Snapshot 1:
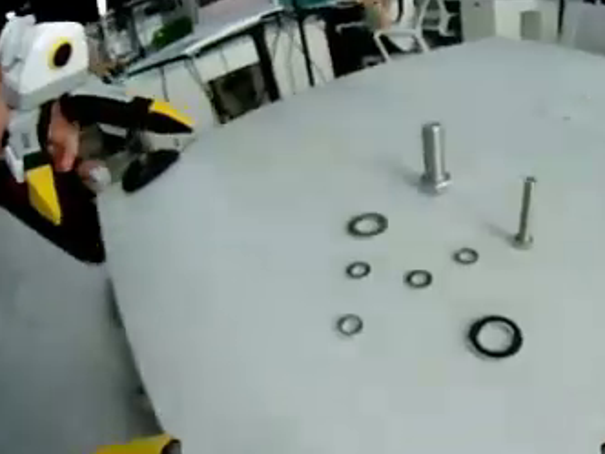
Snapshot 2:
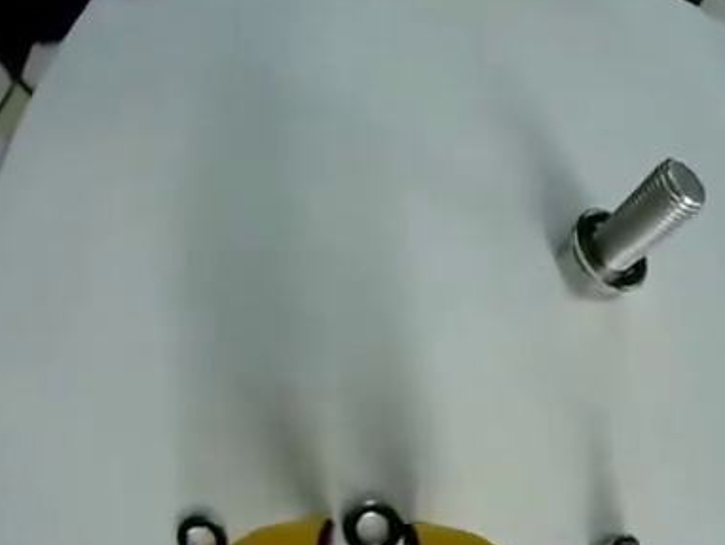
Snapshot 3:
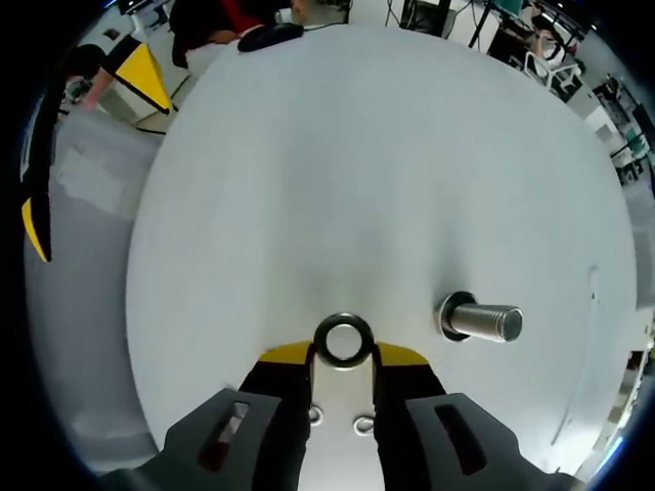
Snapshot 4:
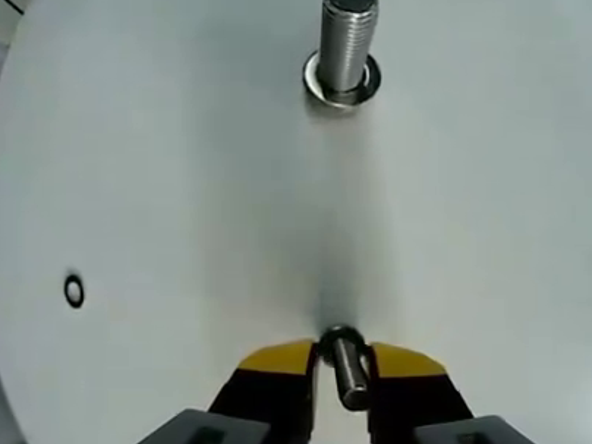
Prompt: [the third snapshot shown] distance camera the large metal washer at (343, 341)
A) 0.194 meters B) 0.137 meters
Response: B) 0.137 meters

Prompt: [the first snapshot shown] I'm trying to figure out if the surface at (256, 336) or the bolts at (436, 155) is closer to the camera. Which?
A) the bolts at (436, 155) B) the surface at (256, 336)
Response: B) the surface at (256, 336)

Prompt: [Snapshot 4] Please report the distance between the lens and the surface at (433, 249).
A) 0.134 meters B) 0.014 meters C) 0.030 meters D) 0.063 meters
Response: A) 0.134 meters

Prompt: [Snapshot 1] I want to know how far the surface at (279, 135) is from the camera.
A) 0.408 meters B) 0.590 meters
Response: B) 0.590 meters

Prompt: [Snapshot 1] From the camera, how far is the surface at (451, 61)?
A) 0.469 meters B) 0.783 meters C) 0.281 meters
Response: B) 0.783 meters

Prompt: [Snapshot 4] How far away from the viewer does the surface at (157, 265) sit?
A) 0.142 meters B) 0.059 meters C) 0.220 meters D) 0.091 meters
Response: A) 0.142 meters

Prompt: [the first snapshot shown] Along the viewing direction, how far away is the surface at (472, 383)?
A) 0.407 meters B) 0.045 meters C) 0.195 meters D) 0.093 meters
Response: C) 0.195 meters

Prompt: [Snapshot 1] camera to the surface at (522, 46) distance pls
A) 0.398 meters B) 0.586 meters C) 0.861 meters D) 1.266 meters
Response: C) 0.861 meters

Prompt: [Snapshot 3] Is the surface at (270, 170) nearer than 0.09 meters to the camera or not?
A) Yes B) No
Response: B) No

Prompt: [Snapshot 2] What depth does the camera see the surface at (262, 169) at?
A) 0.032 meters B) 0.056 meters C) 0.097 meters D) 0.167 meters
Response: D) 0.167 meters

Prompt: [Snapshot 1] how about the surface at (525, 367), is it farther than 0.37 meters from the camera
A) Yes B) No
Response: B) No

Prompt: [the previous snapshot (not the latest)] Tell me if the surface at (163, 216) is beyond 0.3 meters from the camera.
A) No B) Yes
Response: A) No

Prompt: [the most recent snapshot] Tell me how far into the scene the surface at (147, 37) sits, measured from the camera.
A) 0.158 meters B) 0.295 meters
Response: A) 0.158 meters

